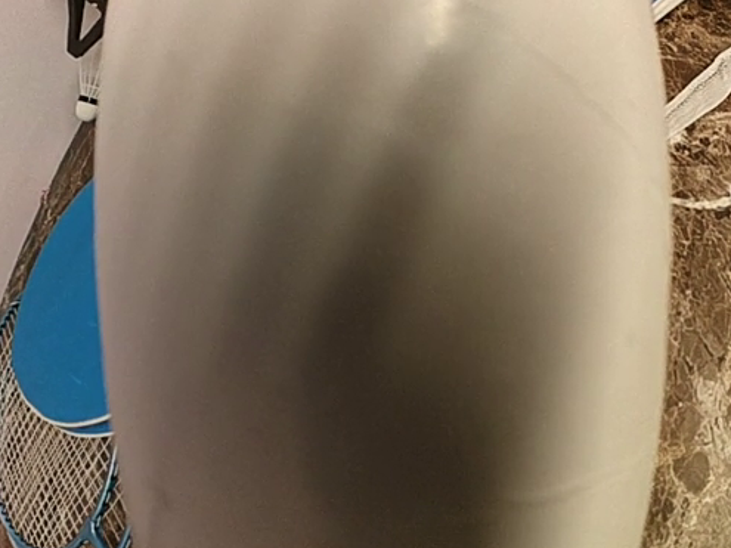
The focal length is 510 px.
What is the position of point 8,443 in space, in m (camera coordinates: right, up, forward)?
(-0.310, -0.140, 0.344)

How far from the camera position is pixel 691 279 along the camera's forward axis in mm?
187

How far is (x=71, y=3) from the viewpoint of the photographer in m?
0.338

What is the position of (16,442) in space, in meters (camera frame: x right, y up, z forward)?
(-0.294, -0.135, 0.339)

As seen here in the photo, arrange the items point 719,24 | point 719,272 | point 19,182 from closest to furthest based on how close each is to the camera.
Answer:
point 719,272, point 719,24, point 19,182

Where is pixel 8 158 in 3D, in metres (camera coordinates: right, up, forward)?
(-0.379, 0.128, 0.438)

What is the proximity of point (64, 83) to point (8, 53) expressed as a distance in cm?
7.8

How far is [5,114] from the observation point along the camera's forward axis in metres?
0.423

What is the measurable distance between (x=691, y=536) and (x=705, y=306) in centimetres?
9.6

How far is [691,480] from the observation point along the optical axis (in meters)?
0.160

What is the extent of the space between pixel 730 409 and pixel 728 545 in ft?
0.184

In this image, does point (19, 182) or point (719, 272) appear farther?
point (19, 182)

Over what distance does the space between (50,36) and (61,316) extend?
0.350m

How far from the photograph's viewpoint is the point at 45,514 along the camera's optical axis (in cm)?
29.3

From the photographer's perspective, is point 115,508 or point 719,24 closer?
point 719,24

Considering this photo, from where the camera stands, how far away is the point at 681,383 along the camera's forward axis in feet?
0.575

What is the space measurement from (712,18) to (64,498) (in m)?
0.522

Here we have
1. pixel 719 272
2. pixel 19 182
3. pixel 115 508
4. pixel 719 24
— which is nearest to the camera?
pixel 719 272

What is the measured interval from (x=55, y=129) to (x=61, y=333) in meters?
0.308

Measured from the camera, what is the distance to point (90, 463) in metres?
0.292

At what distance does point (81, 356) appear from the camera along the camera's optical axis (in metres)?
0.276

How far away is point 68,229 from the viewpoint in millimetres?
344
